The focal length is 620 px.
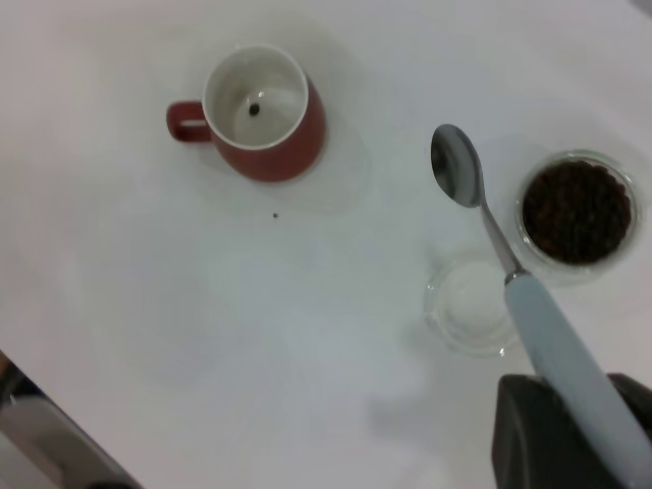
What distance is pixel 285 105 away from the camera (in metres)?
0.502

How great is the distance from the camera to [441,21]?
0.529 meters

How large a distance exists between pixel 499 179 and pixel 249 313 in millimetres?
236

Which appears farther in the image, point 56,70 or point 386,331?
point 56,70

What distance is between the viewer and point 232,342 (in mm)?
522

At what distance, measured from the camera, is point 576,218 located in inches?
17.78

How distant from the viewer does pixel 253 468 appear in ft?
1.673

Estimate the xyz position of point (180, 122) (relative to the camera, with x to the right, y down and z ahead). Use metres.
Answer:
(-0.108, -0.098, 0.481)

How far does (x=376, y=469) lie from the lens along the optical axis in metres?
0.499

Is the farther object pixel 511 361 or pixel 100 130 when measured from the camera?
pixel 100 130

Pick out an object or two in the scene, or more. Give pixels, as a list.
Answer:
- blue spoon (539,336)

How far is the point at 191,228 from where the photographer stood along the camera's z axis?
1.756ft

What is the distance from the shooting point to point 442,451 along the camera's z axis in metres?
0.495

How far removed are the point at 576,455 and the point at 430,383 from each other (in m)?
0.418

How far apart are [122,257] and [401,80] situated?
0.930 ft

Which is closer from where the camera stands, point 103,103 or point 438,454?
point 438,454

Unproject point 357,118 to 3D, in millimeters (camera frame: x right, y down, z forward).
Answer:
(31, -112, 529)

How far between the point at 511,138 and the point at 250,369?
289mm
